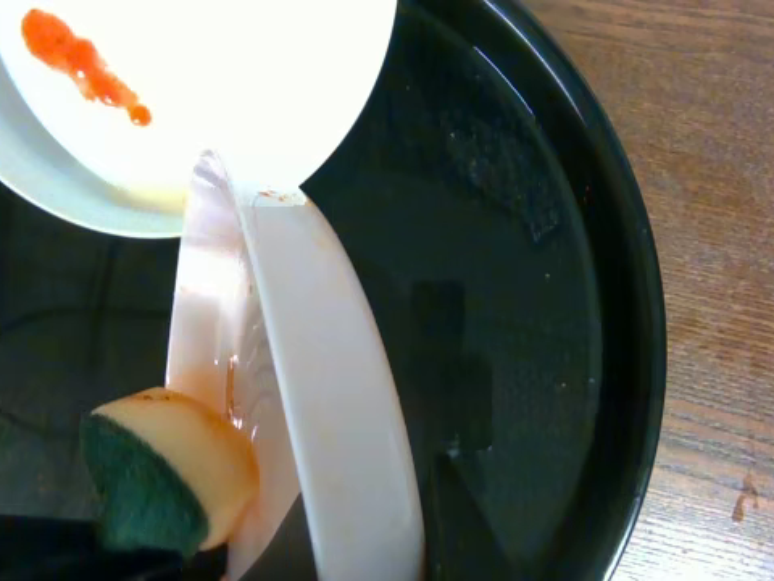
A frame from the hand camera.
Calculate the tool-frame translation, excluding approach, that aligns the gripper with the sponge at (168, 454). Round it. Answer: Left 6 cm, down 3 cm.
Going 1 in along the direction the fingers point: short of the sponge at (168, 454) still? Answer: Yes.
